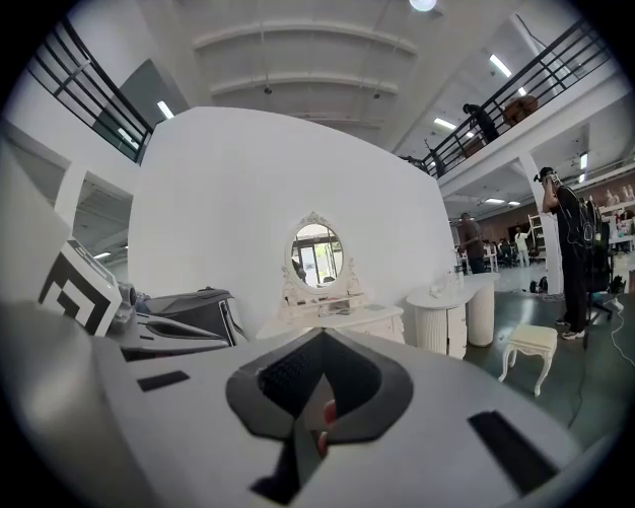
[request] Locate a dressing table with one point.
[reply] column 340, row 318
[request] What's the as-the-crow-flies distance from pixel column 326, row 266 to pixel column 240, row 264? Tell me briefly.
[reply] 0.73 m or so.
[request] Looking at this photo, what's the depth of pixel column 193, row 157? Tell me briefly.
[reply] Roughly 1.19 m from the viewpoint.
